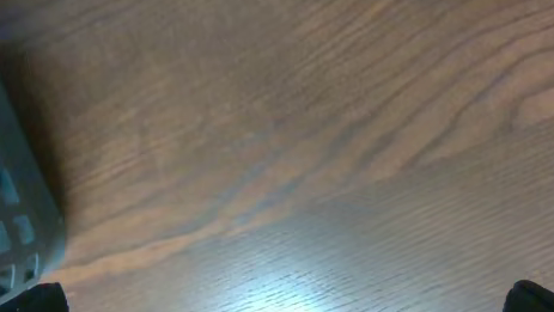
the point at (156, 145) distance from viewpoint	0.31 metres.
the point at (286, 12) observed depth	0.28 metres.
measured distance the point at (156, 145) to the point at (286, 12)	0.14 metres.
measured distance the point at (530, 121) to the point at (535, 254)	0.09 metres.
